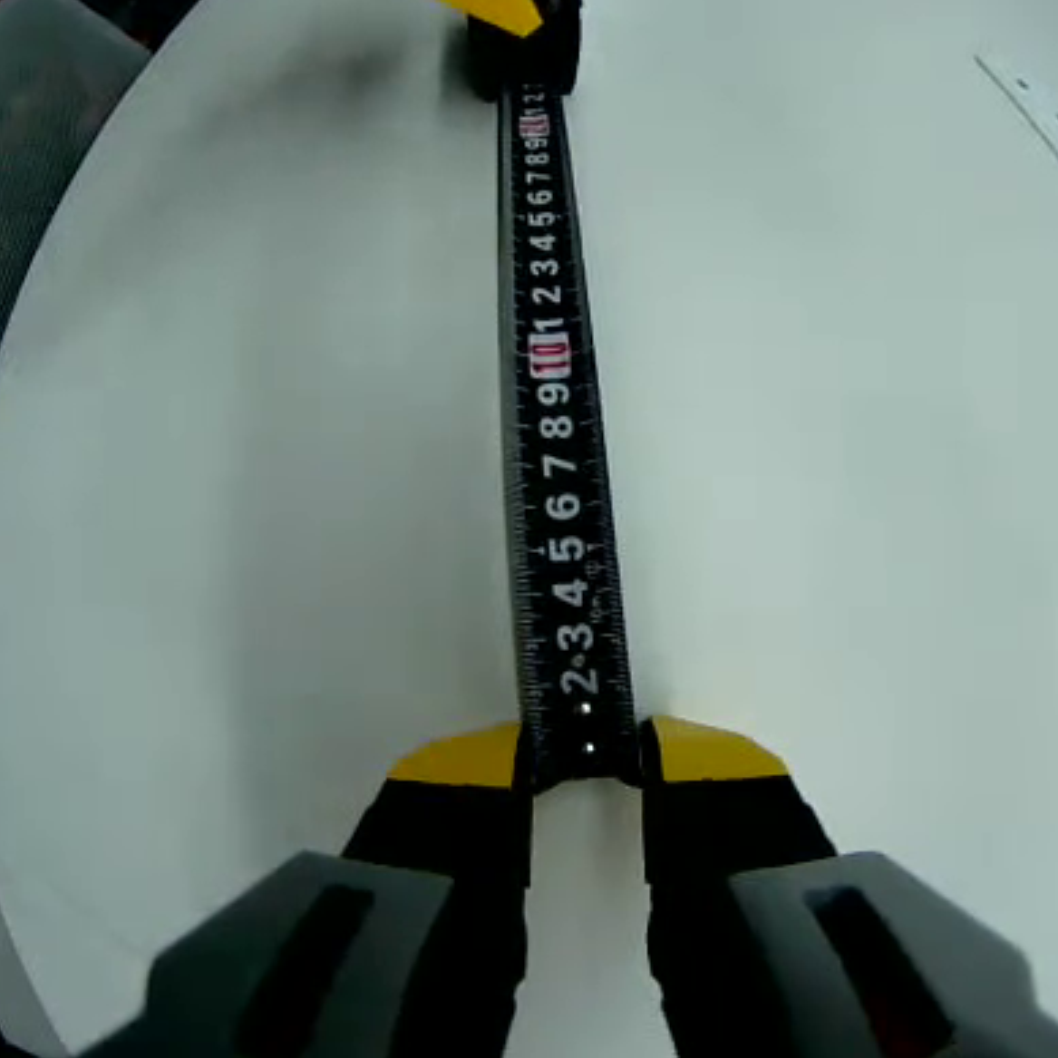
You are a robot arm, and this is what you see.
A gripper closing on the black tape measure needs an opening of about 2.2 cm.
